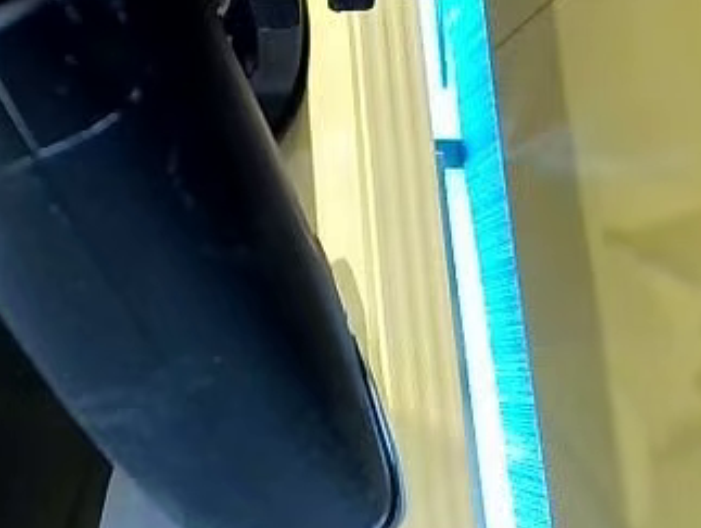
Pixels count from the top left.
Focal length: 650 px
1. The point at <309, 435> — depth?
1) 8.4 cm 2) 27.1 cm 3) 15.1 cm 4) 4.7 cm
1
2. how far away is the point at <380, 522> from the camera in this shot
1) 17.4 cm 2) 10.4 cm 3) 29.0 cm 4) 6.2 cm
2
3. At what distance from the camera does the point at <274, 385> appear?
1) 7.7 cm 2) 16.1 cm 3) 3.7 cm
1
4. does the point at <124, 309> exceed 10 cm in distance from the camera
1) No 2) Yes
1
